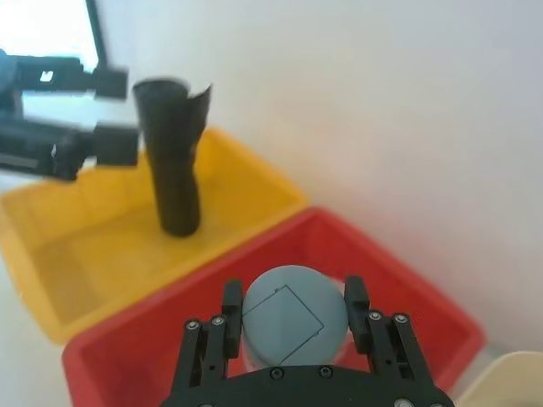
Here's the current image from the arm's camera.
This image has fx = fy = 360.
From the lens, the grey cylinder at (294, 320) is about 6.1 inches away.
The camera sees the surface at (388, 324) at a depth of 5.7 inches.
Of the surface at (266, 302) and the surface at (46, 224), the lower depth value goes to the surface at (266, 302).
